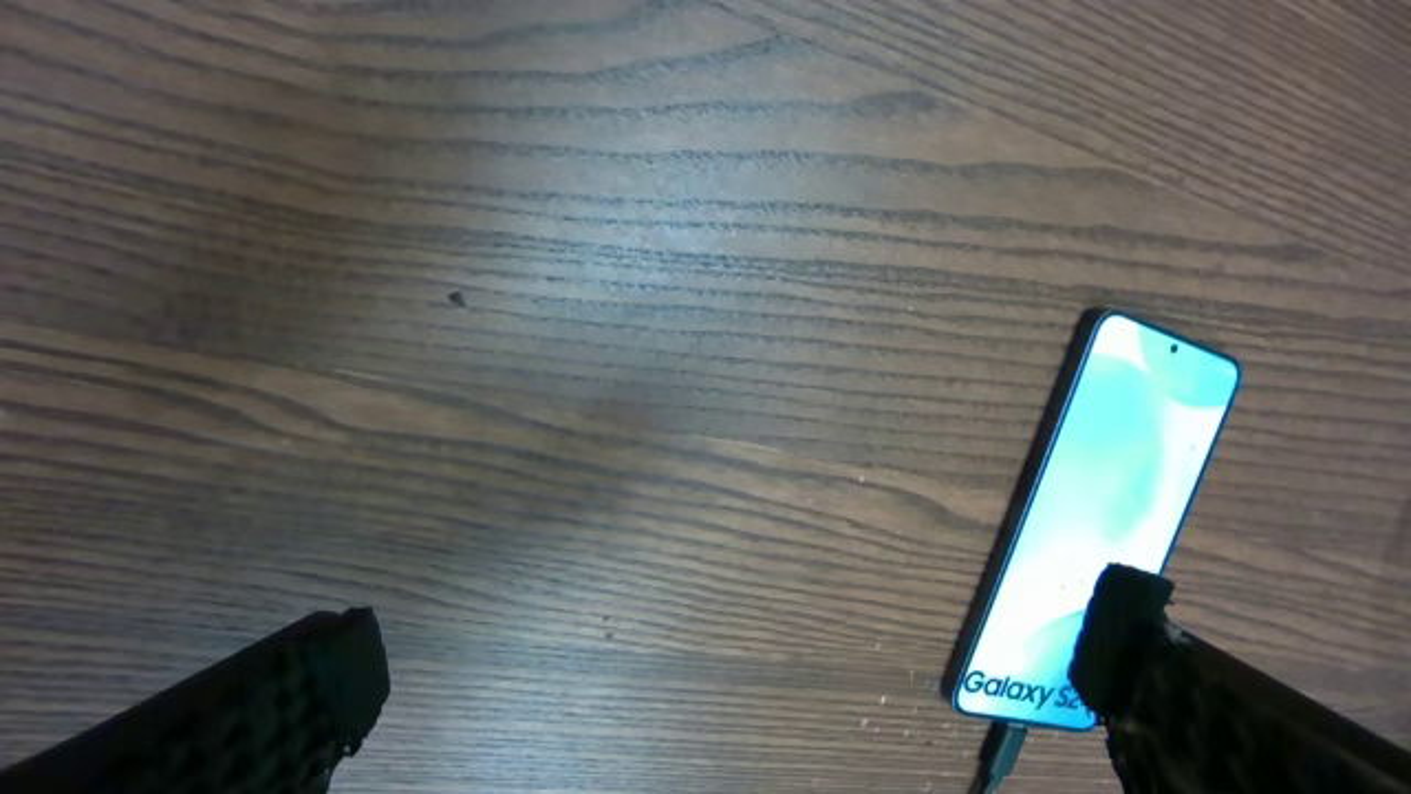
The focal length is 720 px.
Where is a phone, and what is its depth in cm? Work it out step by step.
Position in the image: (1143, 389)
Edge pixels: (1012, 720), (1168, 331)
Apparent size = sqrt((1168 - 1012)^2 + (720 - 331)^2) = 419 px
Real size: about 15.5 cm
Distance = focal length * real size / apparent size = 720 * 15.5 / 419 = 26.6 cm
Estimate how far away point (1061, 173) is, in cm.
23.8
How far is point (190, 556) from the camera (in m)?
0.18
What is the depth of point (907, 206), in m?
0.22
